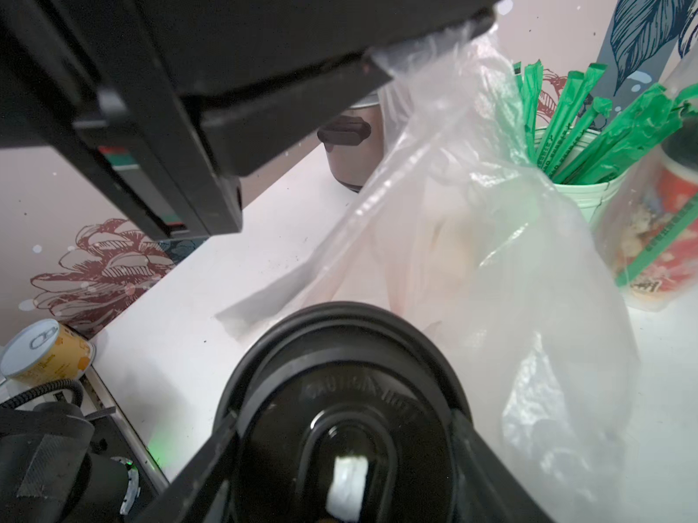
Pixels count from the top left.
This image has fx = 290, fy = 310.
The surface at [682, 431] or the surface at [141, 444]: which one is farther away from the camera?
The surface at [141, 444].
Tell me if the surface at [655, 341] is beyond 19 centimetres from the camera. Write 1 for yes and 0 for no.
1
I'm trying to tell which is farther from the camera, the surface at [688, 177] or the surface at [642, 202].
The surface at [642, 202].
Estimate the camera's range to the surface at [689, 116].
Roughly 22.6 centimetres.
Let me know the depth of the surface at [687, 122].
Roughly 23.0 centimetres.
